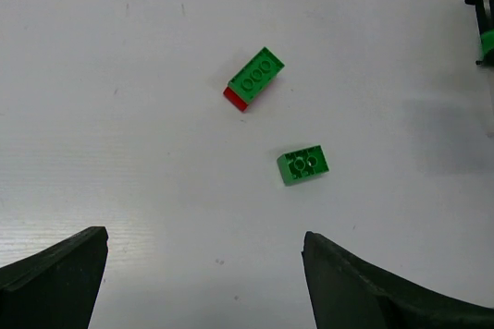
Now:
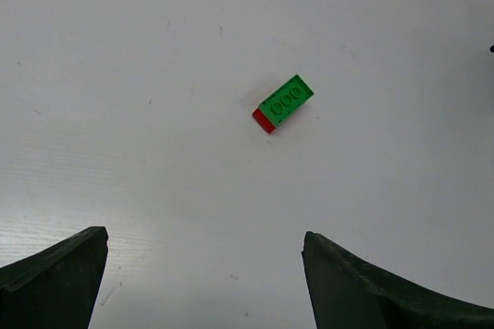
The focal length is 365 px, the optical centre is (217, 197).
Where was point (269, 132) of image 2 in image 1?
[242, 110]
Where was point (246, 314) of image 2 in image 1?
[236, 297]
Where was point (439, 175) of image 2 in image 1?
[422, 136]
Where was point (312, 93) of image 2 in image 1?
[282, 65]
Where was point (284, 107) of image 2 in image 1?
[255, 83]
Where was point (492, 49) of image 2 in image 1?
[467, 1]
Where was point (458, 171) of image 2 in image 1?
[440, 130]
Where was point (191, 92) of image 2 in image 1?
[158, 77]
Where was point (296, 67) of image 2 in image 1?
[264, 39]
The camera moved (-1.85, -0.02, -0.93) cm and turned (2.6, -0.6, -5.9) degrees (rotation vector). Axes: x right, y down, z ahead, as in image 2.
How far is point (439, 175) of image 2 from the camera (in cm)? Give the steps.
Match in image 1: (422, 136)
Lens distortion: small
Corrected for the turn = (422, 136) rotated by (-2.6, 0.6, 5.9) degrees = (430, 174)
Shift in x = 430 − 439 = -9 px, too small to triangulate
Estimated depth ≈ 47.6 cm
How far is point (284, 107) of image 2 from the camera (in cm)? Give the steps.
Match in image 1: (255, 83)
Lens distortion: small
Corrected for the turn = (255, 83) rotated by (-2.6, 0.6, 5.9) degrees = (269, 105)
Shift in x = 269 − 284 = -15 px
Pixels from centre = 269 − 217 = 52 px
Depth = (focal length × move right − pixels from centre × move ahead) ÷ shift = (365 × (-1.85) − 52 × (-0.93)) ÷ (-15) = (-675.25 − (-48.36)) ÷ (-15) = -626.89 ÷ (-15) = 41.8 cm
